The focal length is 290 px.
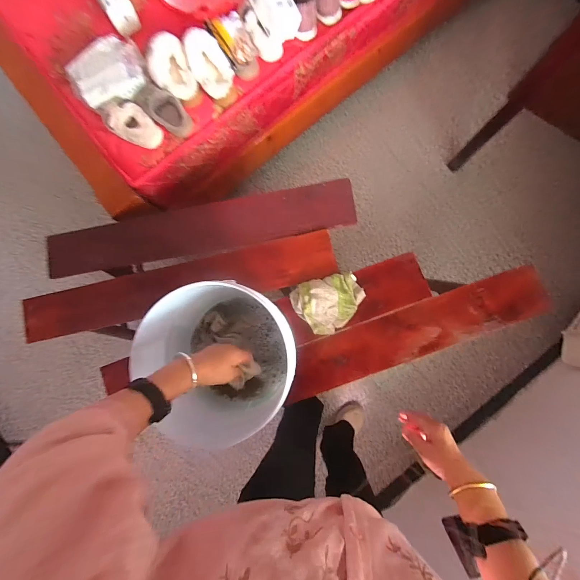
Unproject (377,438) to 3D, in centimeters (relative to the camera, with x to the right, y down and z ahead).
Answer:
(40.0, 67.7, 131.3)

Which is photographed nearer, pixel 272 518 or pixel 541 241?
pixel 272 518

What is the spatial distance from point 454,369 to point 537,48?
1.884 metres

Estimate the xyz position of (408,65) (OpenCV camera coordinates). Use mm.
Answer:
(601, -1134, 1450)

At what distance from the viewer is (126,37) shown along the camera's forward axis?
3.300 feet

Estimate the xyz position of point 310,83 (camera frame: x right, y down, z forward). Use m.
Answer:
(0.079, -0.806, 1.118)

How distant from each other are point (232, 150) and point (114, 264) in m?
0.608

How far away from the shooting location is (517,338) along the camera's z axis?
1292 millimetres

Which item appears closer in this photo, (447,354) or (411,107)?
(447,354)

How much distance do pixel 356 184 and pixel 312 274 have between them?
0.745 meters

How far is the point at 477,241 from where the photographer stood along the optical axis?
1353 millimetres

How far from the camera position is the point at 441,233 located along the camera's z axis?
4.513ft

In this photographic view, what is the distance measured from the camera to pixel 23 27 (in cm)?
104.2

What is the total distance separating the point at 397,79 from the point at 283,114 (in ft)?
2.408

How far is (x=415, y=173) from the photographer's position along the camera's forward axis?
1.404m

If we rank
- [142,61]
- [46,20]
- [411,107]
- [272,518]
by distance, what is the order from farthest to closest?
[411,107], [46,20], [142,61], [272,518]

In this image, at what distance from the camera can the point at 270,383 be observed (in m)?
0.737

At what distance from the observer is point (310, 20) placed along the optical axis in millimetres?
939

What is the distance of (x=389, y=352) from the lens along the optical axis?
0.854 m

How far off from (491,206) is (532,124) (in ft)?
1.207

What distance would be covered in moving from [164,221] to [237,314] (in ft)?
1.906

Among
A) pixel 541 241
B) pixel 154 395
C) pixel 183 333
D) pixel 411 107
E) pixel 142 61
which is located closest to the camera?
pixel 154 395
